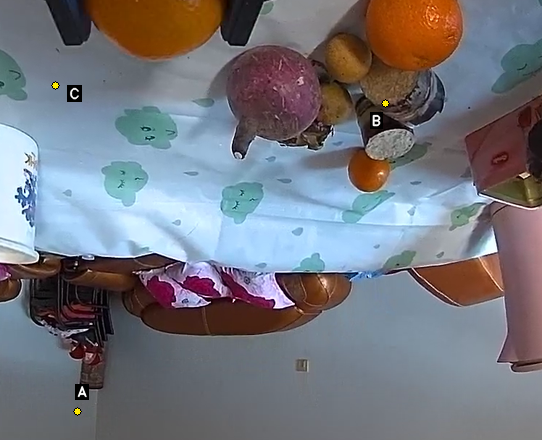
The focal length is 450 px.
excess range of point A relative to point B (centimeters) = 394.8
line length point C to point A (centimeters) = 486.6
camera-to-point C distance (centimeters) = 24.2
